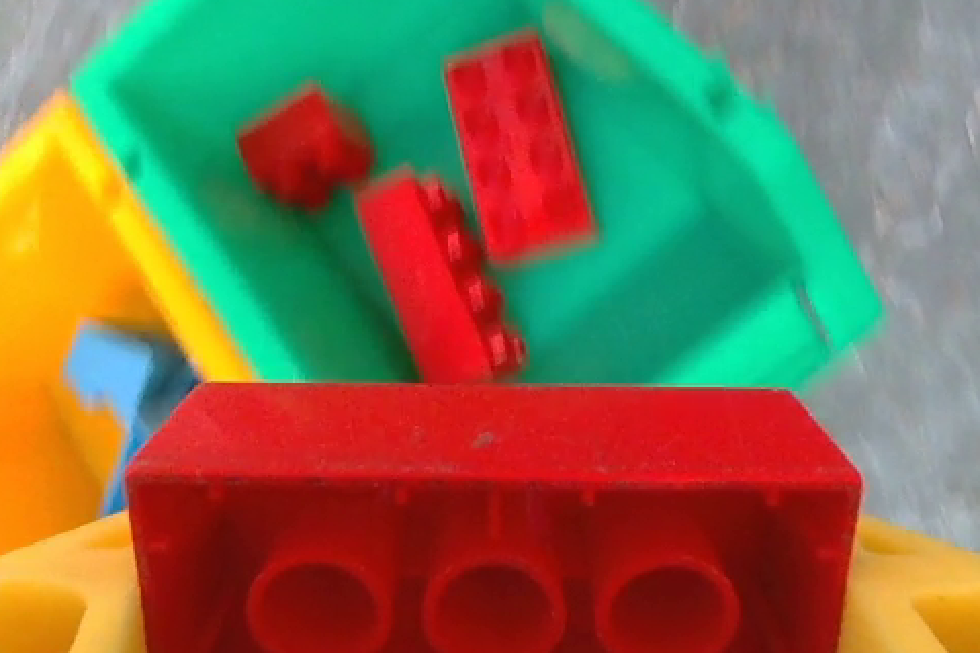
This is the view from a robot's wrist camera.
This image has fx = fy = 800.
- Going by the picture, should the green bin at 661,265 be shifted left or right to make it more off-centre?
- right
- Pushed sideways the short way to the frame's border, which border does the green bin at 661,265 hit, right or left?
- right
